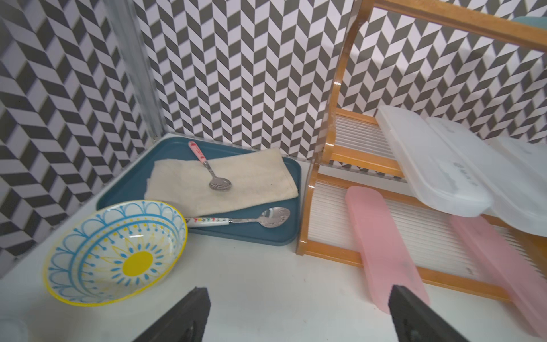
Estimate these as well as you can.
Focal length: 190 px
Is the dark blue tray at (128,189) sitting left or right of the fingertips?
left
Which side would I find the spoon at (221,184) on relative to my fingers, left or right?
left
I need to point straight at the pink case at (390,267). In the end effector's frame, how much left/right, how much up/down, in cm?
right: 15.6 cm / down: 15.6 cm
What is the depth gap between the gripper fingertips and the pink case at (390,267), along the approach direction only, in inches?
5.8 in
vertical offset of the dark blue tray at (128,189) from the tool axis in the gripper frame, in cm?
down: 8.9 cm
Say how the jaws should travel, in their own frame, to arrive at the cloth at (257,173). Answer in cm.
left: 6.3 cm / down: 7.5 cm / forward: 29.4 cm
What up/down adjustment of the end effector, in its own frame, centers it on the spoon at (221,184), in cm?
down: 7.8 cm
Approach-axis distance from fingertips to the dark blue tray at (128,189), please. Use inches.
10.2 in
